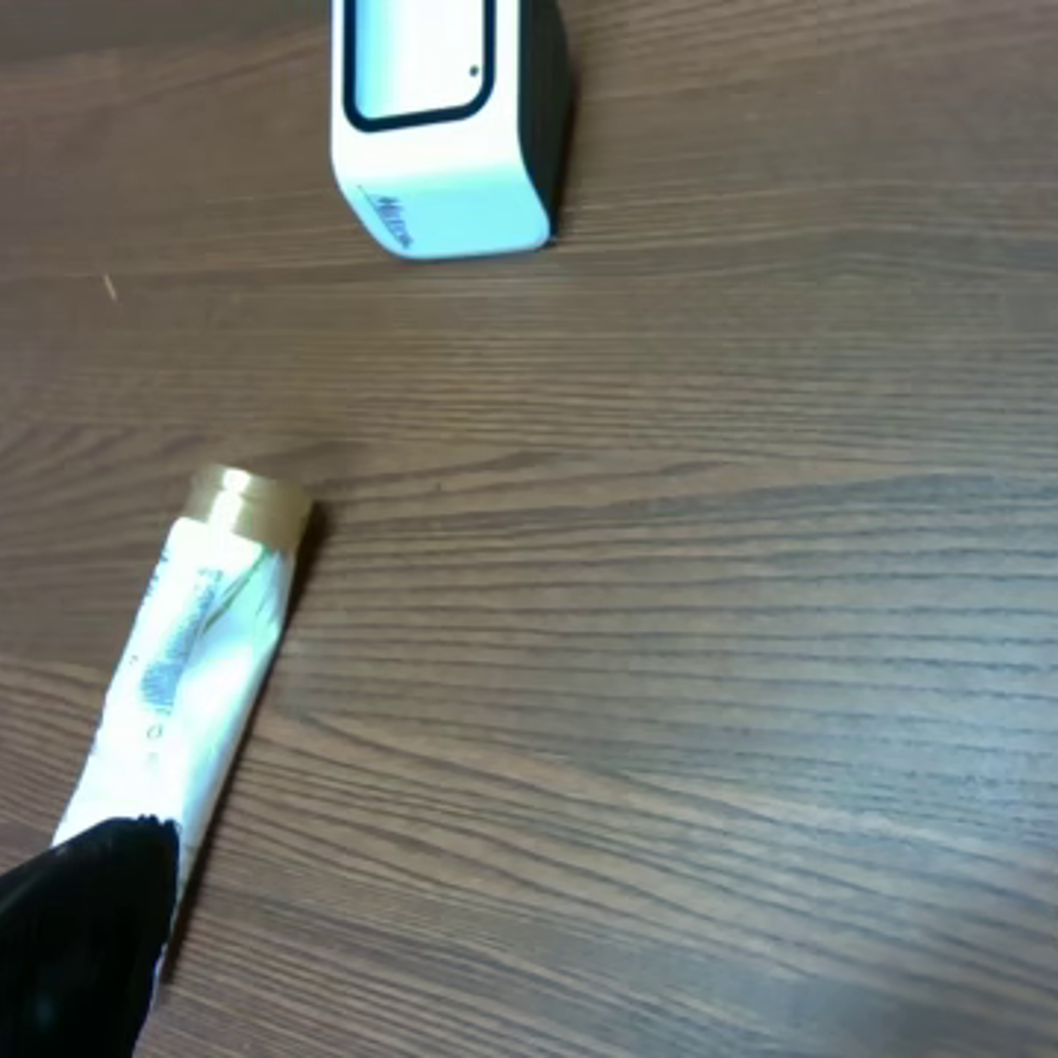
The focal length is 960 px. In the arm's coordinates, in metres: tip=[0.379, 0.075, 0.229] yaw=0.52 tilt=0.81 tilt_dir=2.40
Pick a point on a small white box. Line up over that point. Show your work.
Small white box: at (456, 92)
Where the gripper would land: (845, 860)
Offset right in the picture ≈ -0.129 m
Offset up in the picture ≈ 0.292 m
Picture right, in the arm's axes = (cos(yaw), sin(yaw)) = (cos(0.52), sin(0.52)) = (0.868, 0.497)
Picture up, in the arm's axes = (-sin(yaw), cos(yaw)) = (-0.497, 0.868)
Move = offset right × picture right + offset up × picture up = -0.129 × (0.868, 0.497) + 0.292 × (-0.497, 0.868) = (-0.257, 0.189) m
Goal = tip + move = (0.379, 0.075) + (-0.257, 0.189) = (0.122, 0.264) m
Distance to move = √((-0.257)² + 0.189²) = 0.319 m
Lined up to begin with (within 0.02 m)? 0.319 ≥ 0.02, so no
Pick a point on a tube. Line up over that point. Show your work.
Tube: at (213, 612)
Where the gripper would land: (845, 860)
Offset right in the picture ≈ -0.237 m
Offset up in the picture ≈ 0.090 m
Picture right, in the arm's axes = (cos(yaw), sin(yaw)) = (cos(0.52), sin(0.52)) = (0.868, 0.497)
Picture up, in the arm's axes = (-sin(yaw), cos(yaw)) = (-0.497, 0.868)
Move = offset right × picture right + offset up × picture up = -0.237 × (0.868, 0.497) + 0.090 × (-0.497, 0.868) = (-0.250, -0.040) m
Goal = tip + move = (0.379, 0.075) + (-0.250, -0.040) = (0.129, 0.035) m
Distance to move = √((-0.250)² + (-0.040)²) = 0.253 m
Lined up to begin with (within 0.02 m)? 0.253 ≥ 0.02, so no
